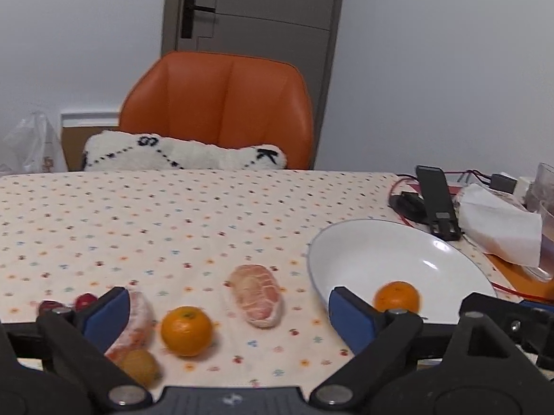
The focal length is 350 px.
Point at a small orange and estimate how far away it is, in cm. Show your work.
Pixel: (186, 326)
Edge pixels: (168, 312), (205, 349)
Size in pixels = sqrt((205 - 168)**2 + (349 - 312)**2) = 52 px
True size ~ 3.8 cm
Depth = focal length * true size / size in pixels = 350 * 3.8 / 52 = 25.6 cm
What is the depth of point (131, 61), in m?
1.51
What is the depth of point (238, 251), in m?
0.37
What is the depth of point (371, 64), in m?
1.38
